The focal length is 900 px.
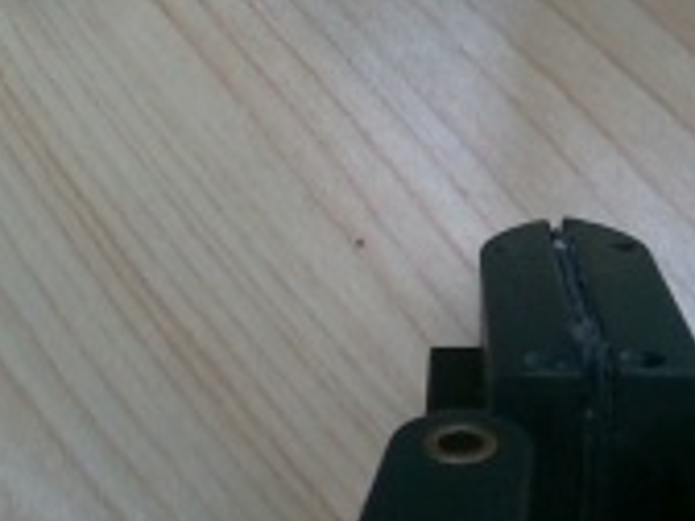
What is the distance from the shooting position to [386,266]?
0.401 feet

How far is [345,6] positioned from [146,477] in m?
0.075

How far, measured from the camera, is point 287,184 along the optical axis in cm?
13.1

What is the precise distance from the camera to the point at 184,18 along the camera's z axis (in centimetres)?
14.8

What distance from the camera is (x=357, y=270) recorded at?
0.123 m

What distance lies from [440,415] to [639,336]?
0.019 metres

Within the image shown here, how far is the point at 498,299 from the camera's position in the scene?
0.085 m

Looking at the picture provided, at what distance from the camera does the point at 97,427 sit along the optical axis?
125 mm

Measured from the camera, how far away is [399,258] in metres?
0.122

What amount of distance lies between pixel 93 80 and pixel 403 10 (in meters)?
0.050

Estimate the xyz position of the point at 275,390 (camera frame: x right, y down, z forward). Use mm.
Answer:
(-9, 17, 120)

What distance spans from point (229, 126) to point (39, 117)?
32mm

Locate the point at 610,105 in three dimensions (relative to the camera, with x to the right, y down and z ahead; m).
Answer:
(0.037, -0.022, 0.122)

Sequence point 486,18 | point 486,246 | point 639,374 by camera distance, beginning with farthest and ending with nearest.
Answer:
1. point 486,18
2. point 486,246
3. point 639,374

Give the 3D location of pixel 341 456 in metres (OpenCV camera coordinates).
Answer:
(0.000, 0.024, 0.114)

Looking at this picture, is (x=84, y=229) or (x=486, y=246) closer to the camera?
(x=486, y=246)

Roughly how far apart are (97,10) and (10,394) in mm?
64

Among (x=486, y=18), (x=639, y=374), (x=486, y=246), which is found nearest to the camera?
(x=639, y=374)

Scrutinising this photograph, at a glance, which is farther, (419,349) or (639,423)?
(419,349)

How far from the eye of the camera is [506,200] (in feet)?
0.397

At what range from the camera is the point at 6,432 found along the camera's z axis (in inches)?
5.04

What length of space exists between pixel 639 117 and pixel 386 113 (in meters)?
0.036

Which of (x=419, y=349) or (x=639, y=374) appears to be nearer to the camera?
(x=639, y=374)
